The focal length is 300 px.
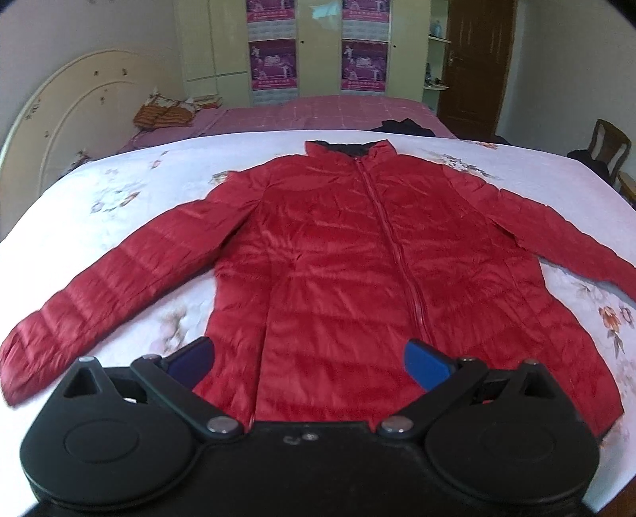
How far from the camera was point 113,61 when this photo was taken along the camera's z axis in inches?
39.53

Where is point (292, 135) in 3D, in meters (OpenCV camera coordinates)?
(-0.051, -0.324, 0.664)

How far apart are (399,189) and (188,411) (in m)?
0.46

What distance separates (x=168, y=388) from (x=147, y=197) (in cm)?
51.4

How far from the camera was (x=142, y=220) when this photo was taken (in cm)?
42.7

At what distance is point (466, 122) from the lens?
2689mm

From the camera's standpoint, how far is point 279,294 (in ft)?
0.99

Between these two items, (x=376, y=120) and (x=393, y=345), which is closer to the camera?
(x=393, y=345)

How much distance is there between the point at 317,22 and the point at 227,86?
0.92 m

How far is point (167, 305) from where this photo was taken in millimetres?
300

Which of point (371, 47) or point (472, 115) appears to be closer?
point (371, 47)

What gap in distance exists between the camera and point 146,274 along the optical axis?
0.31 meters

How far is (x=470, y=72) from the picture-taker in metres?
2.27

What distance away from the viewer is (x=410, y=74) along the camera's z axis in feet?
6.57

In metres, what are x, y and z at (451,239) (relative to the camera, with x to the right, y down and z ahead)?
(0.191, -0.042, 0.377)

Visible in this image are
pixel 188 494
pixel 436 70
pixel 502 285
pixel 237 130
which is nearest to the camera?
pixel 188 494

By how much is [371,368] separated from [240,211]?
0.28 meters
